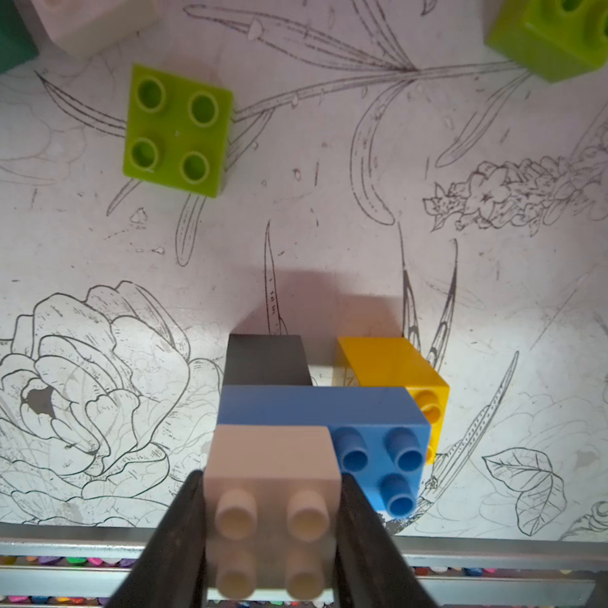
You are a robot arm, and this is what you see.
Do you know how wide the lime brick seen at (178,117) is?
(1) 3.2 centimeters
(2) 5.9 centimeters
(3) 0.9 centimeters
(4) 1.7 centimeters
1
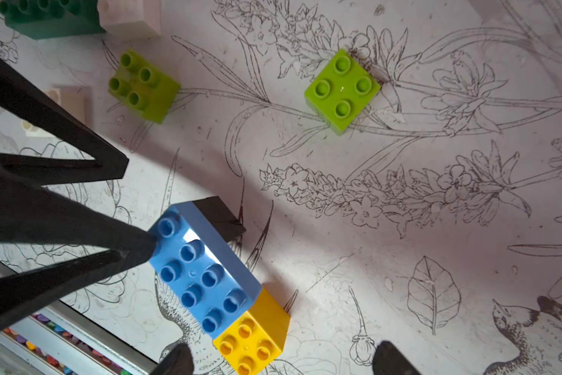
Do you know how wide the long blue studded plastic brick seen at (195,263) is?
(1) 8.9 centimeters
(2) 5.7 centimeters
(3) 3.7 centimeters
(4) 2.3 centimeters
3
